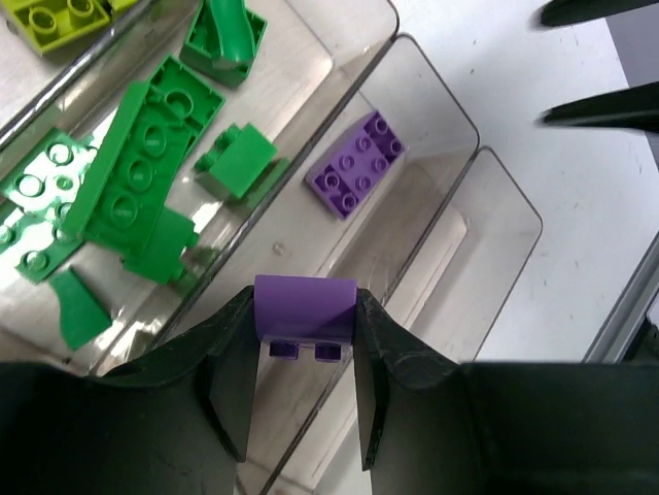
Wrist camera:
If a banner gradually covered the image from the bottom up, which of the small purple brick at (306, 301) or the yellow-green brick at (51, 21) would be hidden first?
The small purple brick
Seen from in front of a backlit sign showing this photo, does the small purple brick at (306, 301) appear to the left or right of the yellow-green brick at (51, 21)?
Right
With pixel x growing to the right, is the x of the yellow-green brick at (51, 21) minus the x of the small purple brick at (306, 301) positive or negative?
Negative
